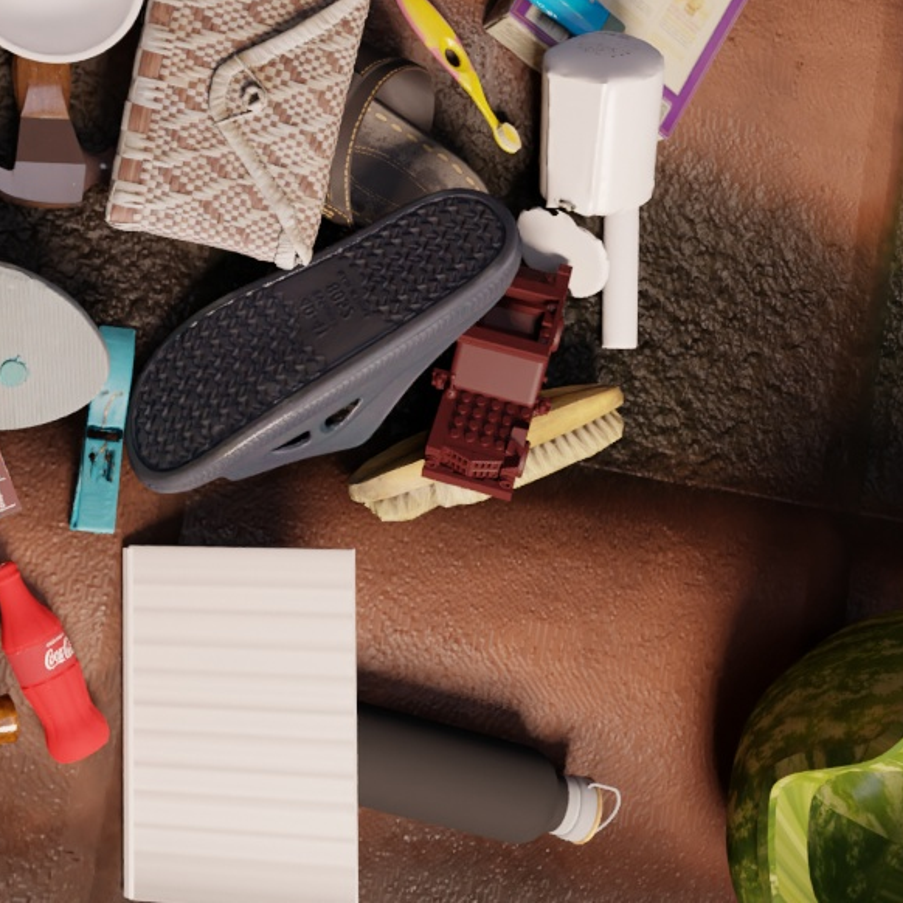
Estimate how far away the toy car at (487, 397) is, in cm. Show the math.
Edge pixels: (523, 266), (459, 487)
Physical size parallel to the image plane ~ 14.2 cm
Size in pixels = sqrt((523 - 459)**2 + (487 - 266)**2) = 230 px
Focal length ~ 1420 px
Distance from the camera = focal length * physical size / size in pixels = 1420 * 14.2 / 230 = 87.7 cm
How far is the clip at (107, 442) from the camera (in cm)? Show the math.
Edge pixels: (115, 326), (92, 533)
Physical size parallel to the image plane ~ 11.9 cm
Size in pixels = sqrt((115 - 92)**2 + (533 - 326)**2) = 208 px
Distance from the camera = focal length * physical size / size in pixels = 1420 * 11.9 / 208 = 81.2 cm
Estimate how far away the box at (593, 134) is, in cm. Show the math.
Edge pixels: (602, 30), (599, 217)
Physical size parallel to the image plane ~ 12.1 cm
Size in pixels = sqrt((602 - 599)**2 + (217 - 30)**2) = 187 px
Distance from the camera = focal length * physical size / size in pixels = 1420 * 12.1 / 187 = 91.9 cm
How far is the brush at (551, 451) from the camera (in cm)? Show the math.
Edge pixels: (349, 496), (623, 402)
Physical size parallel to the image plane ~ 18.6 cm
Size in pixels = sqrt((623 - 349)**2 + (496 - 402)**2) = 290 px
Distance from the camera = focal length * physical size / size in pixels = 1420 * 18.6 / 290 = 91.1 cm
